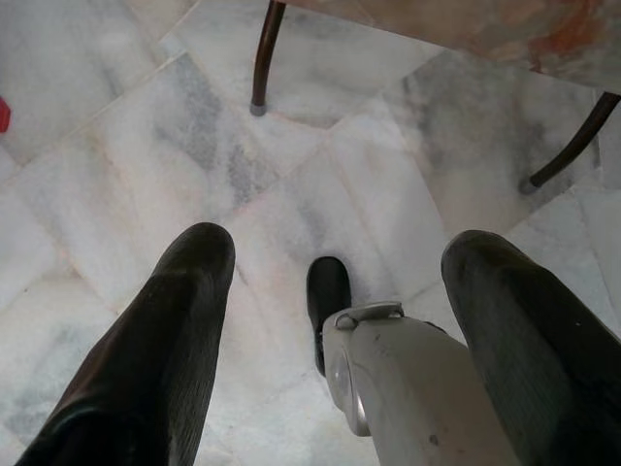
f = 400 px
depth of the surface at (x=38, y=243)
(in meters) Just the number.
0.638

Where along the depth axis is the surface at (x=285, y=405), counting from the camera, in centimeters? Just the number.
64.0

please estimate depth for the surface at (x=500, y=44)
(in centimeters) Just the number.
38.9

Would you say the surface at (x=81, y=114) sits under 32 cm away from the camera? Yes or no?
No.

